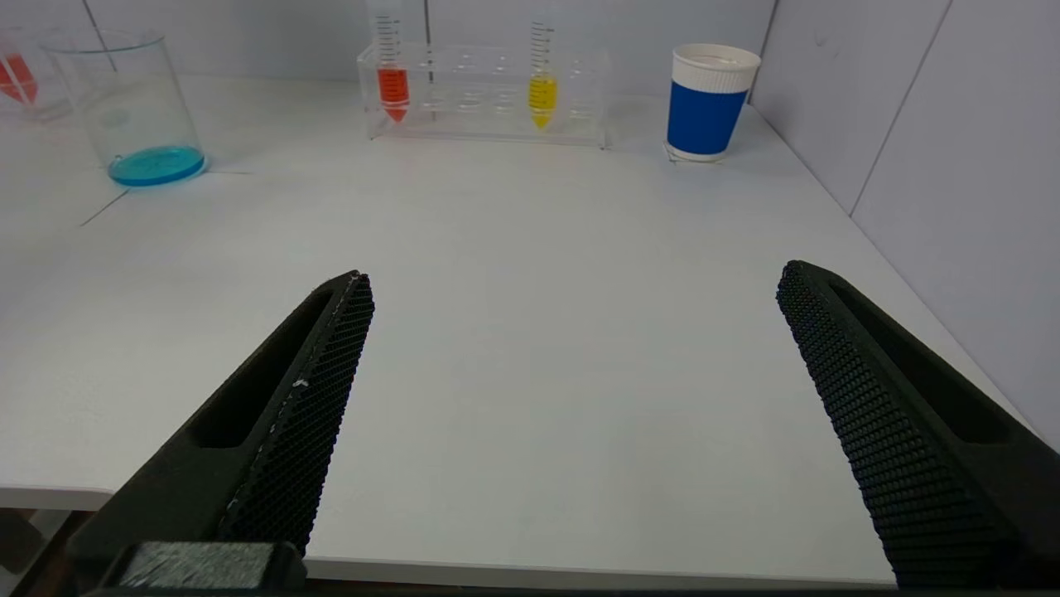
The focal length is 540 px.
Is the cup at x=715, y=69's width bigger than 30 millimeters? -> Yes
